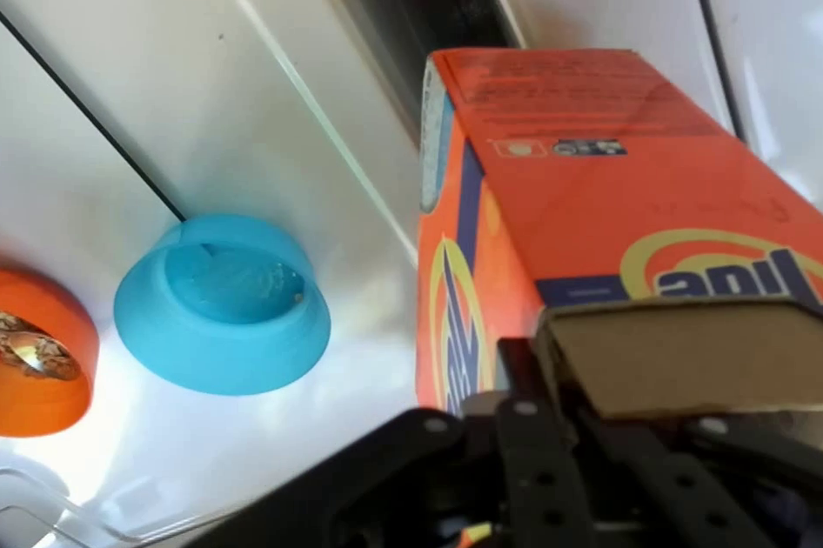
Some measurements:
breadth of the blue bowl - 12.2 centimetres
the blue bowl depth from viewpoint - 41.9 centimetres
